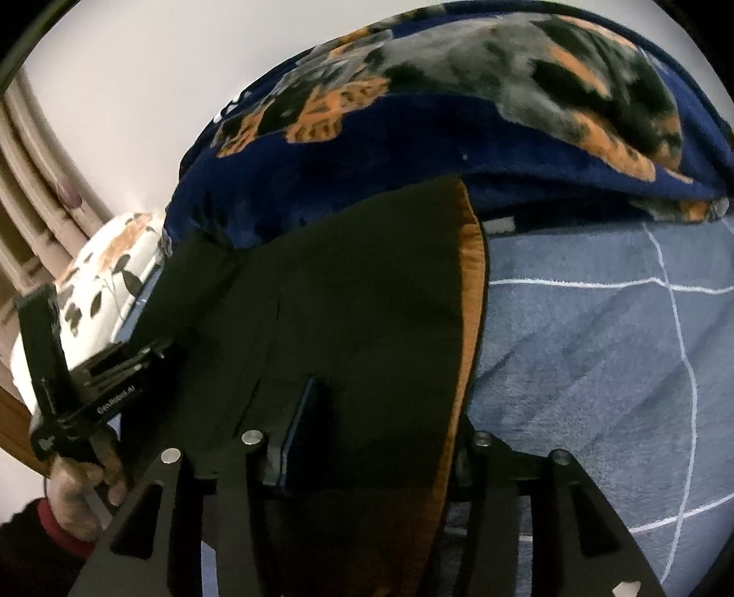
[request] please estimate depth for the surface at (567, 265)
Report lengths in centimetres. Digits only.
[reply] 13.3
[request] please estimate depth for the surface at (186, 295)
Report lengths in centimetres. Digits only.
[reply] 19.7
[request] please estimate depth for the surface at (347, 102)
Report lengths in centimetres. Digits only.
[reply] 13.7
[request] please estimate depth for the surface at (376, 88)
Report lengths in centimetres. Digits only.
[reply] 12.6
[request] please estimate depth for the surface at (200, 122)
Report lengths in centimetres. Digits only.
[reply] 38.6
[request] please estimate depth for the surface at (148, 316)
Report lengths in centimetres. Digits only.
[reply] 18.8
